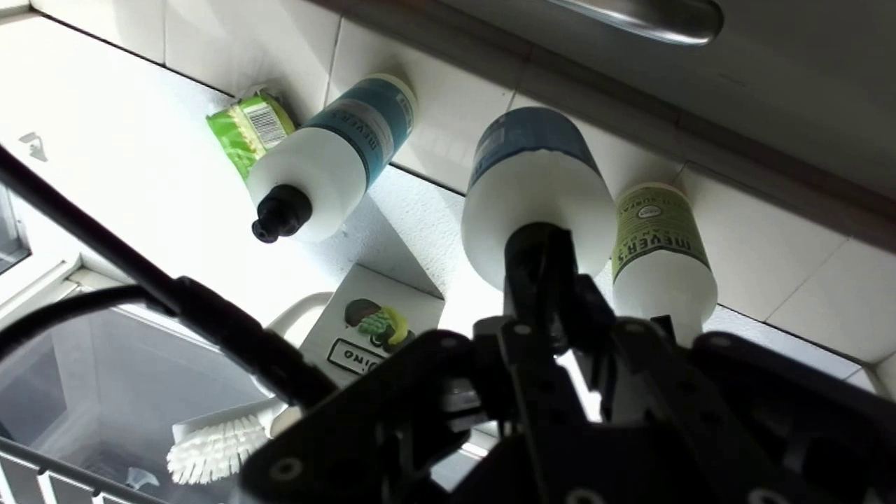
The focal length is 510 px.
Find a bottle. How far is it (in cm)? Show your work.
Pixel: (309, 180)
Edges: (303, 125), (360, 199)
Apparent size = sqrt((360 - 303)^2 + (199 - 125)^2) = 93 px
Physical size ≈ 5.9 cm
Depth = focal length * physical size / apparent size = 510 * 5.9 / 93 = 32.4 cm
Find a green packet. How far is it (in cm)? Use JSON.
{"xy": [250, 127], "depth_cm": 46.1}
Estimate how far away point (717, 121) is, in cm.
48.6
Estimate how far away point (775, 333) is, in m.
0.496
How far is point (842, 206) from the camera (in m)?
0.468
